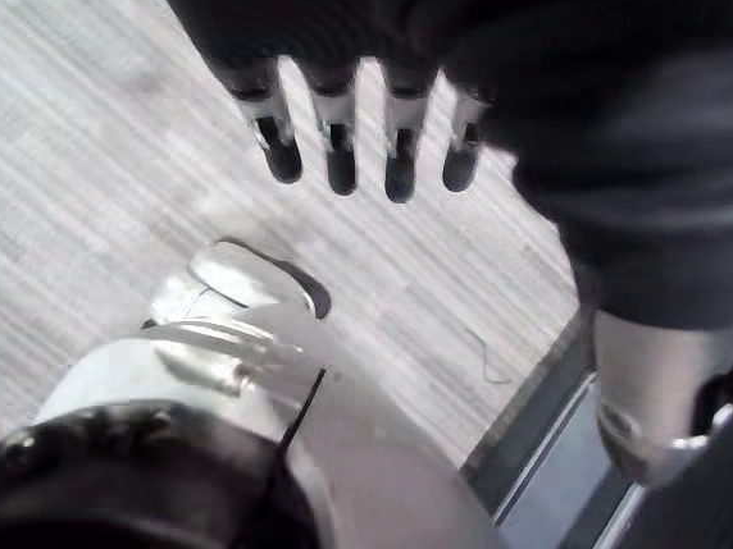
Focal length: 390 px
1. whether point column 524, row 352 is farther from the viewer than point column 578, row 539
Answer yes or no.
Yes
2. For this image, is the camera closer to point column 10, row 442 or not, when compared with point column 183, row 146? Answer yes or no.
Yes
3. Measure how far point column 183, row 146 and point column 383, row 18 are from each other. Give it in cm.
Approx. 57.3 cm
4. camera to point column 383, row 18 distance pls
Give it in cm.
Approx. 7.0 cm
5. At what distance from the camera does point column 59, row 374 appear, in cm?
Approx. 52.5 cm
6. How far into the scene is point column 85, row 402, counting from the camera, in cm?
Approx. 13.1 cm
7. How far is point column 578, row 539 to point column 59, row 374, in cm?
Approx. 71.5 cm
